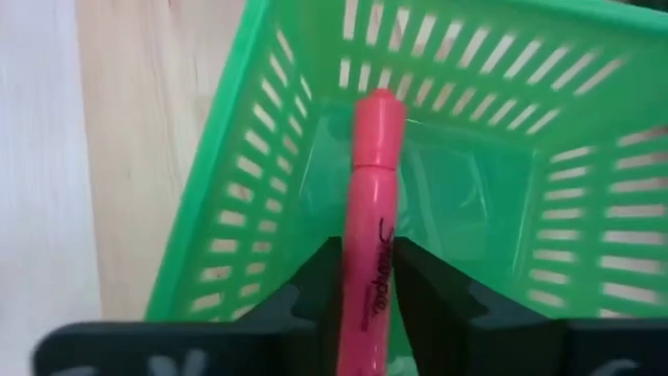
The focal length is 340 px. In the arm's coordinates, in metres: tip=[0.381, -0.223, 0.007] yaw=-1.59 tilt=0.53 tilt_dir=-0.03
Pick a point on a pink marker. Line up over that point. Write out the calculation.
Pink marker: pixel (376, 210)
Where the gripper would land: (367, 247)
Offset right in the image ≈ 0.001 m
Offset up in the image ≈ 0.010 m
Image right, in the arm's axes = (cos(yaw), sin(yaw)) = (cos(-1.59), sin(-1.59)) = (-0.019, -1.000)
Image up, in the arm's axes = (-sin(yaw), cos(yaw)) = (1.000, -0.019)
Move = offset right × image right + offset up × image up = 0.001 × (-0.019, -1.000) + 0.010 × (1.000, -0.019) = (0.010, -0.001) m
Target = tip + move = (0.381, -0.223) + (0.010, -0.001) = (0.391, -0.224) m
Distance to move = √(0.010² + (-0.001)²) = 0.010 m
Lined up already (within 0.02 m)? 0.010 < 0.02, so yes
